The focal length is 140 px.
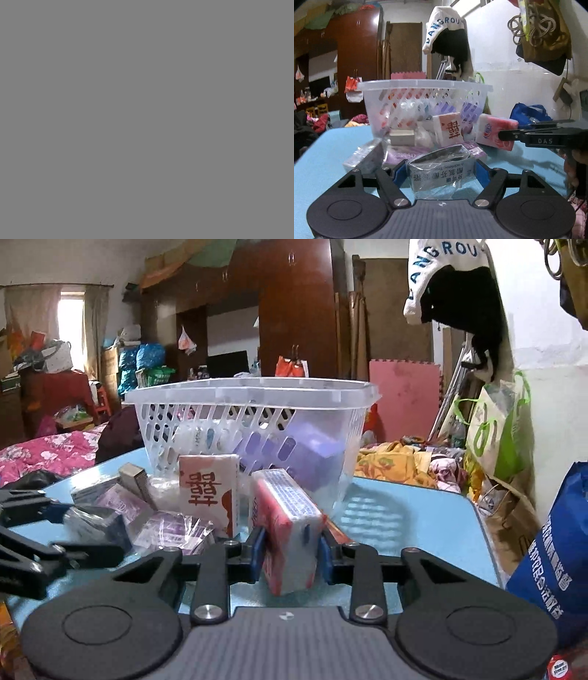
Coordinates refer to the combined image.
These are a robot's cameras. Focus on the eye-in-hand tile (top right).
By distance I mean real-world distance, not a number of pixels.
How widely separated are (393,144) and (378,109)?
79 mm

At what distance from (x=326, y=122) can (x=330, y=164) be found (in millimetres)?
919

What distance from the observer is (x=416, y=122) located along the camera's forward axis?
26.0cm

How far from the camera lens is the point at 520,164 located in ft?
0.728

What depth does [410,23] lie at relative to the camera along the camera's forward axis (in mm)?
2272

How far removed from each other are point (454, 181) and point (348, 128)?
36.4 cm

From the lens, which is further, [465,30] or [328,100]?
[328,100]

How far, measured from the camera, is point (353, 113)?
212.6 cm

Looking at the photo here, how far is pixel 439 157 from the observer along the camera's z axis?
0.143 m

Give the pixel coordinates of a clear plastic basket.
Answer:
[422,103]

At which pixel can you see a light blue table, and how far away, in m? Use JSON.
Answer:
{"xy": [327, 156], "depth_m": 0.202}

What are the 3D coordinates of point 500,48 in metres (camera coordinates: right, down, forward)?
(0.456, -0.629, 0.835)

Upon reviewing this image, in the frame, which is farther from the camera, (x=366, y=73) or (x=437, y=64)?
(x=437, y=64)

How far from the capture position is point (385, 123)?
9.63 inches

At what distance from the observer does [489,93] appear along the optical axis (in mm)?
1089

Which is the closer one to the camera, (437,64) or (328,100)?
(328,100)

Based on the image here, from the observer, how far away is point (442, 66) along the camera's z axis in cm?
186.7

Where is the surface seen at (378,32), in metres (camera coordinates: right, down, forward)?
(-1.140, -1.798, 1.838)

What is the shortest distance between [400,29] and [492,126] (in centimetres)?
311.9
